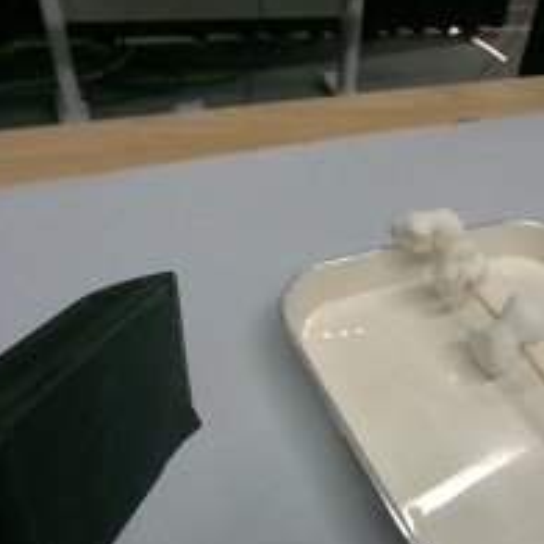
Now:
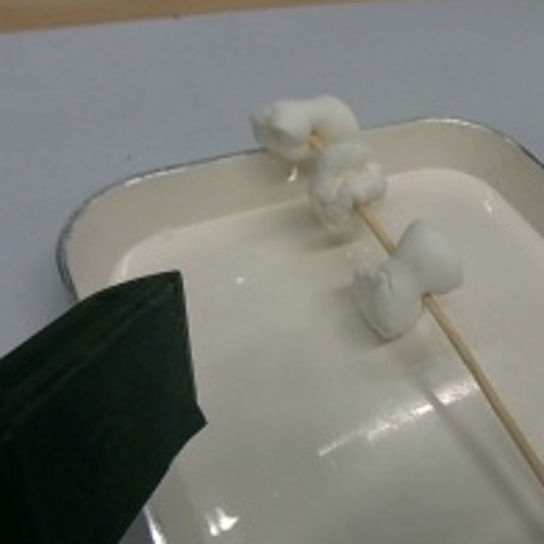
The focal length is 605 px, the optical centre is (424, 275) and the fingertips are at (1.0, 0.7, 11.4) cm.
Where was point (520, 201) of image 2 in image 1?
out of view
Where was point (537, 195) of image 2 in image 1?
out of view
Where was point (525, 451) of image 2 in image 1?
out of view
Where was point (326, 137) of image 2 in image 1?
[443, 237]
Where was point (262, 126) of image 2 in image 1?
[399, 229]
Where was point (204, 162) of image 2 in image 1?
[356, 254]
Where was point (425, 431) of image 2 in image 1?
[524, 437]
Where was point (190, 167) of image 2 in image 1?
[348, 258]
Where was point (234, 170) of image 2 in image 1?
[379, 260]
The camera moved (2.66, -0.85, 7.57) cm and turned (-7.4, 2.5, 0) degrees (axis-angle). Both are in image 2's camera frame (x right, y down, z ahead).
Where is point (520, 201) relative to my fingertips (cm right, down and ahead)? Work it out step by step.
In image 1: out of view, so can't triangulate
Estimated depth ≈ 21.5 cm
Right of the camera = (x − centre x) × depth / focal length = (520 − 424) × 21.5 / 605 = 3.4 cm
Down from the camera = (y − centre y) × depth / focal length = (201 − 275) × 21.5 / 605 = -2.6 cm
Offset = (right, down, depth) − fingertips = (3.4, -2.6, 21.5) − (1.0, 0.7, 11.4) = (2.4, -3.3, 10.1) cm
Would the fingertips close on that exact spot? no
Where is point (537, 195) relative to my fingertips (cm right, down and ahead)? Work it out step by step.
In image 1: out of view, so can't triangulate
Estimated depth ≈ 21.0 cm
Right of the camera = (x − centre x) × depth / focal length = (537 − 424) × 21.0 / 605 = 3.9 cm
Down from the camera = (y − centre y) × depth / focal length = (195 − 275) × 21.0 / 605 = -2.8 cm
Offset = (right, down, depth) − fingertips = (3.9, -2.8, 21.0) − (1.0, 0.7, 11.4) = (2.9, -3.5, 9.6) cm
Would the fingertips close on that exact spot? no
